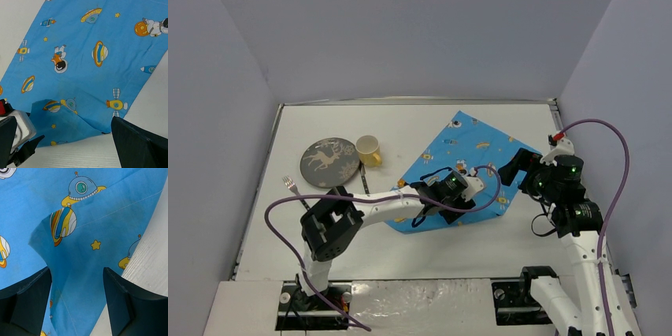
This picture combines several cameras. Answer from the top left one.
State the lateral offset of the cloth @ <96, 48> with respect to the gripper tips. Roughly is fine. right 0.08 metres
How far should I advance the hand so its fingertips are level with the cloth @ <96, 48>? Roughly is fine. ~0.25 metres
